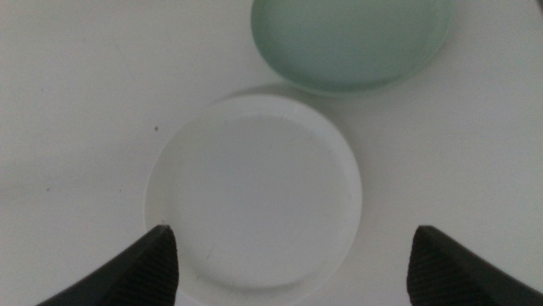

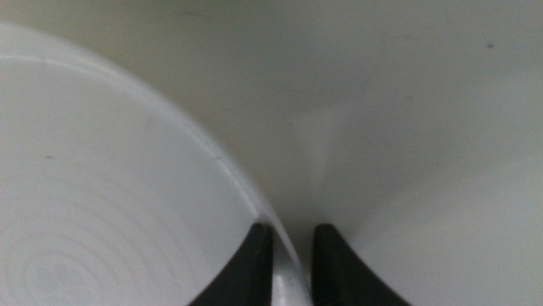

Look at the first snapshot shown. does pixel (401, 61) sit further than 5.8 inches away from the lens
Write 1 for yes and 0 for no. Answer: 1
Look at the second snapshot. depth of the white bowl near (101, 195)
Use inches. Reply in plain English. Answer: 4.6 inches from the camera.
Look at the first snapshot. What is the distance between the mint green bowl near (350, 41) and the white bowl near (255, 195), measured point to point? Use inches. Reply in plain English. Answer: Straight line: 6.6 inches.
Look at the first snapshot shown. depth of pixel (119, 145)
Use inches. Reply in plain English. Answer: That's 14.8 inches.
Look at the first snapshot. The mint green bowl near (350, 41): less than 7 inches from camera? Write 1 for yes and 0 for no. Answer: 0
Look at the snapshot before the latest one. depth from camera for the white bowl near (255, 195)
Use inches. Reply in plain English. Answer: The camera is 13.2 inches from the white bowl near (255, 195).
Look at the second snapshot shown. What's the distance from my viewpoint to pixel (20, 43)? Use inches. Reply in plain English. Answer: That's 4.4 inches.
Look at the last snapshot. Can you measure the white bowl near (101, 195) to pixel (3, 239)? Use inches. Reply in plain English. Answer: Estimated: 1.6 inches.
